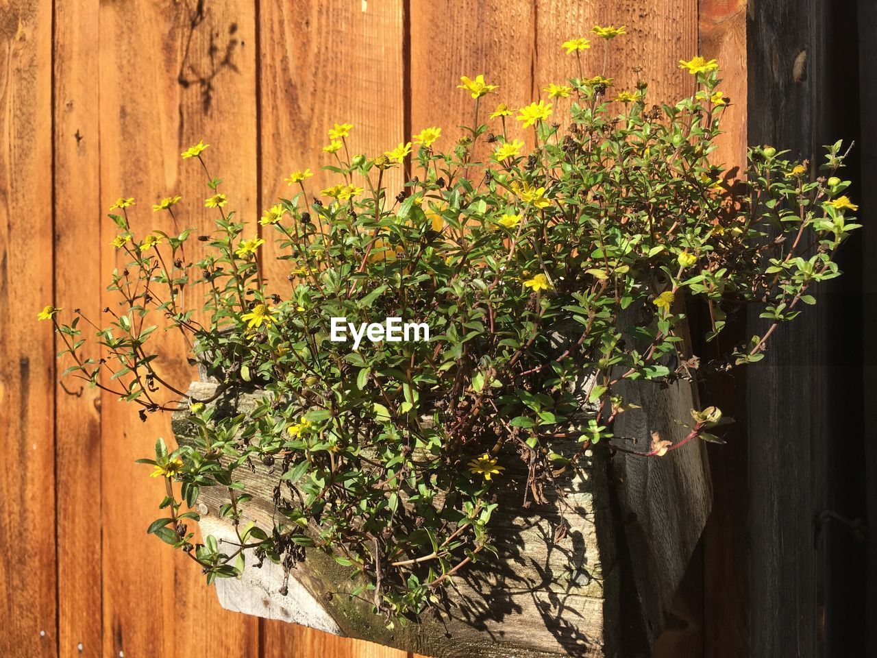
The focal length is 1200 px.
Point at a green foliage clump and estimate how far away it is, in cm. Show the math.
Position in the image: (479, 303)
Edge pixels: (148, 462), (842, 162)
Apparent span = sqrt((842 - 148)**2 + (462 - 162)**2) = 756 px
Real span ~ 54.0 cm
Depth = focal length * real span / apparent span = 1200 * 54.0 / 756 = 85.7 cm
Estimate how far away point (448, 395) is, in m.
0.826
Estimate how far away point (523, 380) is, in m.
0.824
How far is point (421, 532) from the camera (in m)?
0.835
